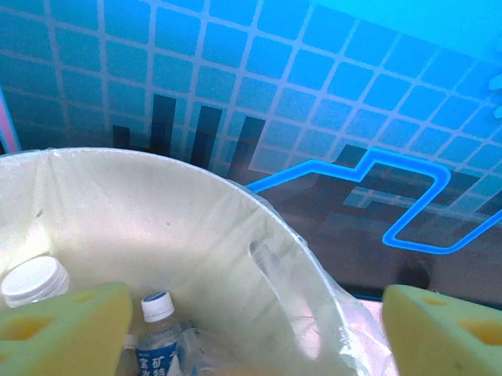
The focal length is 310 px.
Sweeping a vertical line from the image's left edge toward its right, would it reach the white cap @ <33, 280> before the blue-label bottle @ <155, 333>?

yes

Tap the white cap @ <33, 280> on its side farthest from the blue-label bottle @ <155, 333>. Does it scoot right or left as the camera sees it?

right

Would pulling the bin @ <157, 211> to the right bring it closer to the centre of the photo?

yes

